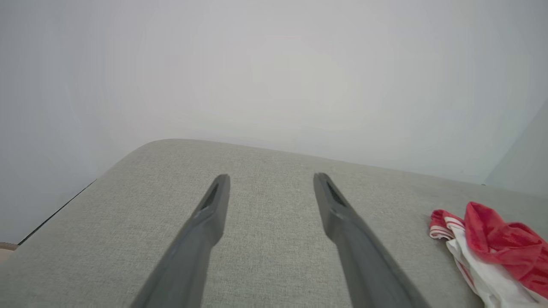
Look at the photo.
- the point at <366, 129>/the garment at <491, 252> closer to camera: The garment at <491, 252>.
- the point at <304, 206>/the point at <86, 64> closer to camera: The point at <304, 206>.
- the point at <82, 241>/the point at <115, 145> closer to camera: The point at <82, 241>.
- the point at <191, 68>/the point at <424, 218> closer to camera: The point at <424, 218>.
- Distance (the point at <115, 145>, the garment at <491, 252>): 824 mm.
